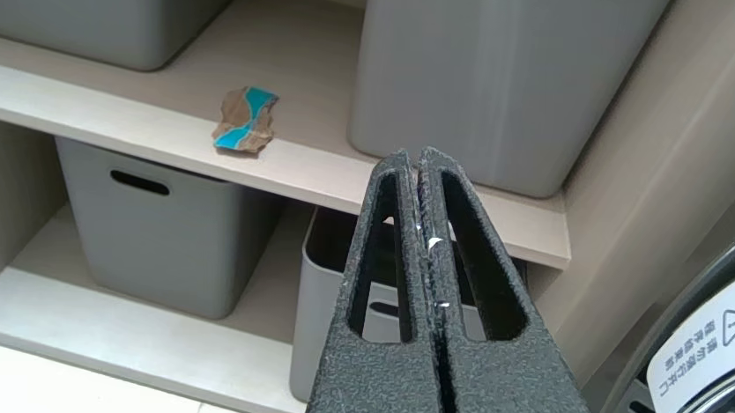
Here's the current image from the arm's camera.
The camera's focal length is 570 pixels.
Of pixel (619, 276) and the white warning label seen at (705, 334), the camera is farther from pixel (619, 276).
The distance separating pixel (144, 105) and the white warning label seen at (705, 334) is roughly 21.4 inches.
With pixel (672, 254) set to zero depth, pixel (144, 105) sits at 6.4 inches.
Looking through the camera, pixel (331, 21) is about 33.4 inches away.
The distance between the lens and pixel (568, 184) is 23.3 inches.
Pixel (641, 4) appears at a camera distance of 17.2 inches.
